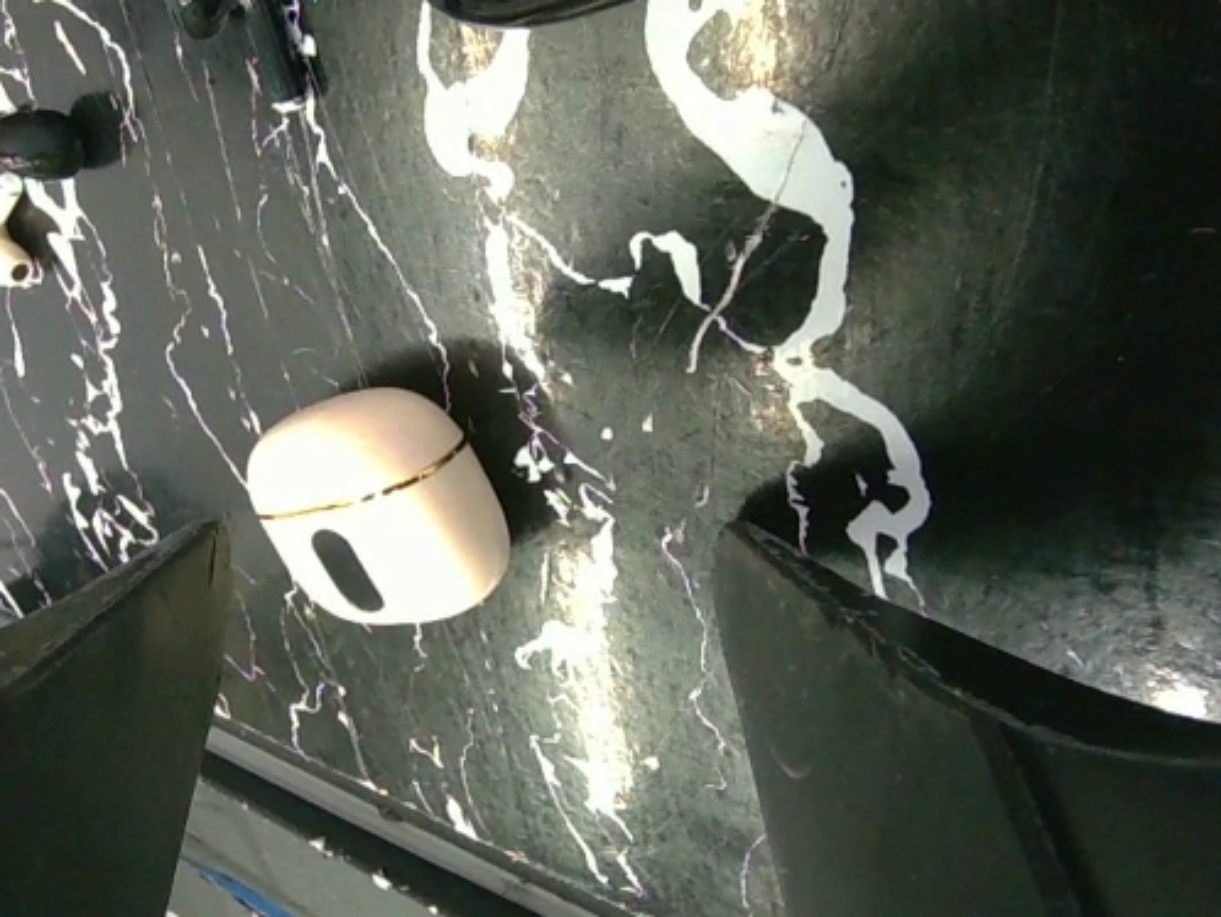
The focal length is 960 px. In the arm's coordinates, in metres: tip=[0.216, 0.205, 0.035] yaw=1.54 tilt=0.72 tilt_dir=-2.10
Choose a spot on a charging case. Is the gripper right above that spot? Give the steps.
Charging case: at (371, 491)
Where the gripper would land: (556, 470)
Offset right in the picture: about -0.023 m
Offset up in the picture: about -0.001 m
Picture right, in the arm's axes = (cos(yaw), sin(yaw)) = (cos(1.54), sin(1.54)) = (0.031, 1.000)
Picture up, in the arm's axes = (-sin(yaw), cos(yaw)) = (-1.000, 0.031)
Move = offset right * picture right + offset up * picture up = -0.023 * (0.031, 1.000) + (-0.001) * (-1.000, 0.031) = (0.000, -0.023) m
Goal = tip + move = (0.216, 0.205) + (0.000, -0.023) = (0.216, 0.182) m
Distance to move = sqrt(0.000^2 + (-0.023)^2) = 0.023 m
Lined up (within 0.02 m)? 0.023 >= 0.02, so no
